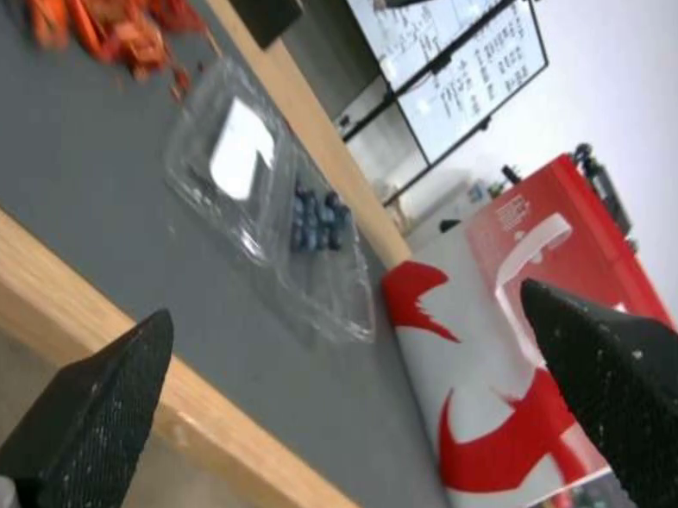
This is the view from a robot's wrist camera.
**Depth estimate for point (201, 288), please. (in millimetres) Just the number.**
275

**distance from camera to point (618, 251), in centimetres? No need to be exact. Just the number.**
49

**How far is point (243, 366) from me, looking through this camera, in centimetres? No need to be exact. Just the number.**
28

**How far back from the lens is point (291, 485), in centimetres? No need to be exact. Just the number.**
28

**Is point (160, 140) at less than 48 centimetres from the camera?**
yes

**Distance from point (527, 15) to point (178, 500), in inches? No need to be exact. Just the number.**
106

